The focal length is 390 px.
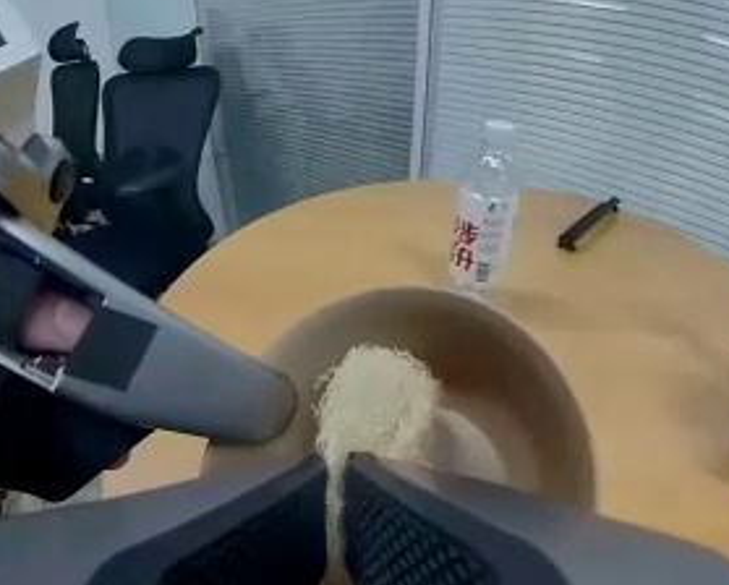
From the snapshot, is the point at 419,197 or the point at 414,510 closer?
the point at 414,510

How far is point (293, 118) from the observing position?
1.276m

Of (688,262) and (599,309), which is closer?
(599,309)

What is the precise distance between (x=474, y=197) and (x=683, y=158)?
0.600 meters

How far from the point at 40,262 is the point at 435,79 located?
1005mm

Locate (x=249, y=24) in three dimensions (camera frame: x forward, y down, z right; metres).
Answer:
(1.185, -0.947, -0.403)

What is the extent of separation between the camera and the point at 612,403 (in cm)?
36.5

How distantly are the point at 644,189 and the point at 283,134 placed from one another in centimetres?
114.3

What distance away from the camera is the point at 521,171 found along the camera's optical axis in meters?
0.872

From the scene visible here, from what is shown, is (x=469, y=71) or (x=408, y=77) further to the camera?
(x=408, y=77)

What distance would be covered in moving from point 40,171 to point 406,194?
0.720m

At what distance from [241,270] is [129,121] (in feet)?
3.405

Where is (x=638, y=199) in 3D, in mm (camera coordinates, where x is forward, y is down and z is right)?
(730, -187, 581)

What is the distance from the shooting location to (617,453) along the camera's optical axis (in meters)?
0.320

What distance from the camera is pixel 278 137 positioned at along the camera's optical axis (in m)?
1.369

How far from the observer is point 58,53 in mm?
1290

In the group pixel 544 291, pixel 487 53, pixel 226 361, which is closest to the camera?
pixel 226 361

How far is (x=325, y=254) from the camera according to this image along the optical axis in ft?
1.934

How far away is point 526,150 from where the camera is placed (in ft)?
2.765

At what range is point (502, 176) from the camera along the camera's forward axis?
371 millimetres

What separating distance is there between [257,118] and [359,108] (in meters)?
0.509

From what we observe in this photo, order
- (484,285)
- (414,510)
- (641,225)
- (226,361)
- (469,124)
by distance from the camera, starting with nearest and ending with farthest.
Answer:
(414,510)
(226,361)
(484,285)
(641,225)
(469,124)

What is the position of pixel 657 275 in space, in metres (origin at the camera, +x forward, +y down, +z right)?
(0.551, -0.021, 0.465)
